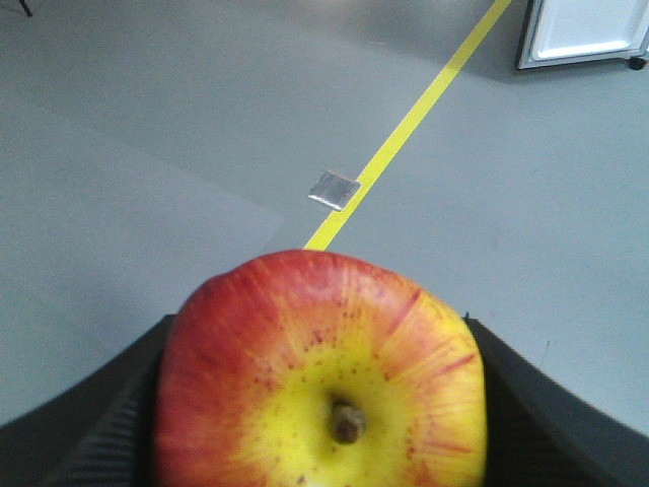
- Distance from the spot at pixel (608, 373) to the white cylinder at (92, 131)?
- No white cylinder visible.
- What distance separates the spot at pixel (496, 71) from the camera?
- About 169.5 cm.
- Find the depth of the apple at (325, 374).
- About 9.5 cm.
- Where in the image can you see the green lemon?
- Not in this picture.
